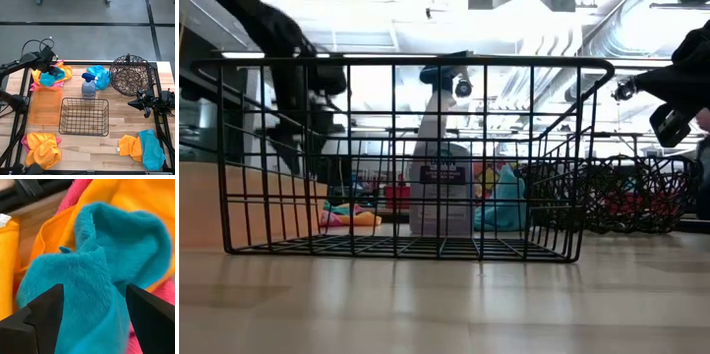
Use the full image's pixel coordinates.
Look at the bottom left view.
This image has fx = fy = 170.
Measured from the fingertips, the turquoise microfiber towel at (95, 272) is 34 mm away.
